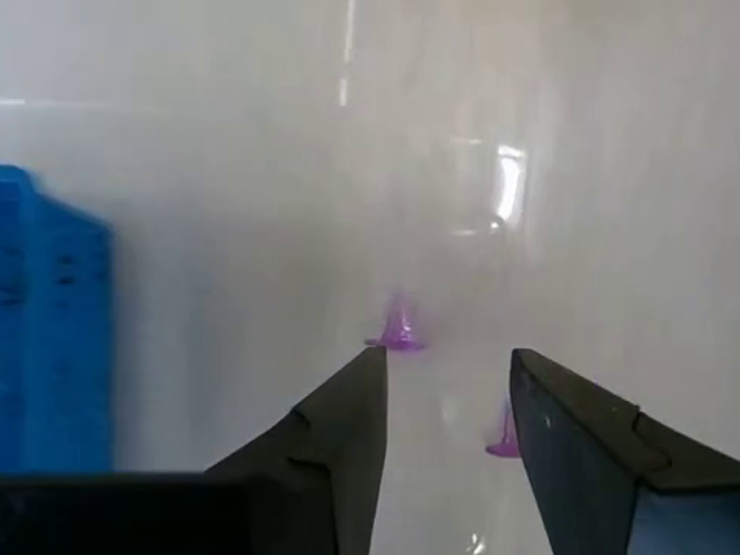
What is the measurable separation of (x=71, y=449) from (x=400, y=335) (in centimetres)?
12.0

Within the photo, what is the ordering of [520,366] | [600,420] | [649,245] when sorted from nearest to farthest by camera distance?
[600,420]
[520,366]
[649,245]

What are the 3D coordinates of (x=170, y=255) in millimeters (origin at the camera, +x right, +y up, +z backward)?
(-79, 9, -203)

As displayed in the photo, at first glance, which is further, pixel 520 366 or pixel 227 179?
pixel 227 179

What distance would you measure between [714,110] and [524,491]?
169 millimetres

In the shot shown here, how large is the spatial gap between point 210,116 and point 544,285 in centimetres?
14.6

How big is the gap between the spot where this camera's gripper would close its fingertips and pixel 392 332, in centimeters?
9.1

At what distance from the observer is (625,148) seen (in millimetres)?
187

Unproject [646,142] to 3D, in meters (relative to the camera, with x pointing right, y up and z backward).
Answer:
(0.107, 0.052, -0.186)

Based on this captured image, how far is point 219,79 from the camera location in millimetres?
195

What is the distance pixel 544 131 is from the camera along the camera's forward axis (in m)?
0.188

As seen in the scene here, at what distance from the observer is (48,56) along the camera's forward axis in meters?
0.199

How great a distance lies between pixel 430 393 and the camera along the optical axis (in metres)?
0.200

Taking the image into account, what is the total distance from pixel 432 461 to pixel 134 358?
0.420ft

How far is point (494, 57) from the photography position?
0.187 meters

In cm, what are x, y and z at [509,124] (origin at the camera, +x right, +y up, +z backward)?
(5.4, 5.9, -18.9)

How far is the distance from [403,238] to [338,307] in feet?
0.123

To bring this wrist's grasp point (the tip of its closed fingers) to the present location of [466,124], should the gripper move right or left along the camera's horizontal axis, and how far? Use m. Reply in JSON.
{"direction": "right", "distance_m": 0.019}

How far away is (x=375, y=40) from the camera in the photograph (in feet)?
0.623

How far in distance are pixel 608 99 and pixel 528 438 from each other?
150 millimetres

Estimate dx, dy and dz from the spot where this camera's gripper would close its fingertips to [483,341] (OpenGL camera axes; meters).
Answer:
(0.028, -0.005, -0.089)

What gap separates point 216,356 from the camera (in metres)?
0.205

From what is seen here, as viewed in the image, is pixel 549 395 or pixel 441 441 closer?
pixel 549 395

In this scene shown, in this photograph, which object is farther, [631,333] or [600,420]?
[631,333]

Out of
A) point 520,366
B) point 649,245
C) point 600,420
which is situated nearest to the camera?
point 600,420

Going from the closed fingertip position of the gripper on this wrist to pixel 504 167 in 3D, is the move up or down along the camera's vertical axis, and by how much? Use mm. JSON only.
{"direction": "up", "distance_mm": 63}

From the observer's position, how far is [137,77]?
198 millimetres
